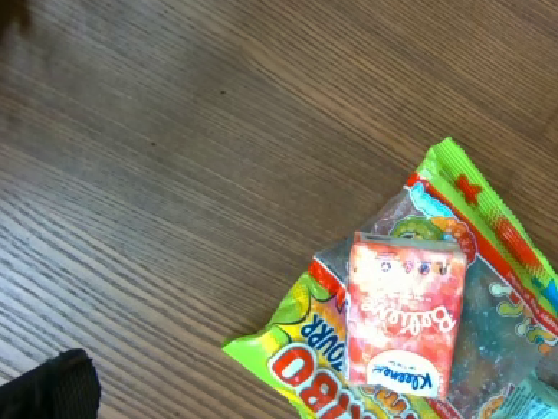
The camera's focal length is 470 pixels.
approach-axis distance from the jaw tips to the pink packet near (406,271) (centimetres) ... 10
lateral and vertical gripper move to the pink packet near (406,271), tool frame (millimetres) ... 33 right / 44 down
